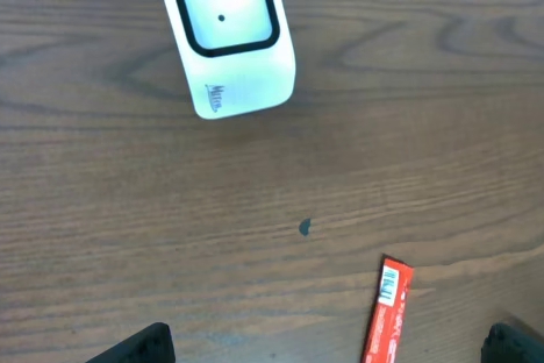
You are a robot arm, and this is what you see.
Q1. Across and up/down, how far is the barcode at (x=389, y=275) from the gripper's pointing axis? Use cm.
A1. Right 5.7 cm / down 13.2 cm

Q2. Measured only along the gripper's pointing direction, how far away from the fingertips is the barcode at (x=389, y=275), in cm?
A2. 21.2 cm

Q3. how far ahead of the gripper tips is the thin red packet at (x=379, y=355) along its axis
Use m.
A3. 0.168 m

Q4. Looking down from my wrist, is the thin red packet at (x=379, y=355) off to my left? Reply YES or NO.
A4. NO

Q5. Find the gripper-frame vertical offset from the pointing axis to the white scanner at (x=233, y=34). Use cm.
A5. Up 6.6 cm

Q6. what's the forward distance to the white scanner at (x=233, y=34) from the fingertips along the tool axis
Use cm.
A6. 25.1 cm

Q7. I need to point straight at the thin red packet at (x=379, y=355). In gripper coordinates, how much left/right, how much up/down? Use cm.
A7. Right 4.6 cm / down 18.5 cm

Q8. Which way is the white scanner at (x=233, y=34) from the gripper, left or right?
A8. Left

